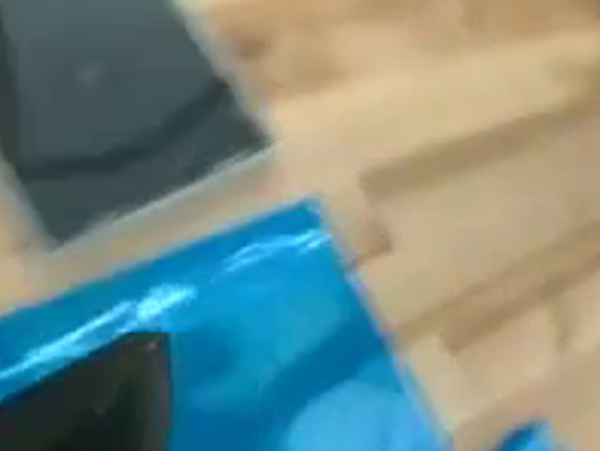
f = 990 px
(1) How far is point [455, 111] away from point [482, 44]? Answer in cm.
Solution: 5.8 centimeters.
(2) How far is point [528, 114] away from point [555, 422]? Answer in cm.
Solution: 18.1 centimeters.
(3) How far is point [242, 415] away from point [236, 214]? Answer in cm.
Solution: 9.2 centimeters.
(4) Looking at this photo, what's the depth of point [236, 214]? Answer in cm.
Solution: 44.3 centimeters.
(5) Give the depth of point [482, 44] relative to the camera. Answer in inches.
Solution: 22.4 inches.
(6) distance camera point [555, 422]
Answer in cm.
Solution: 48.6 centimeters.
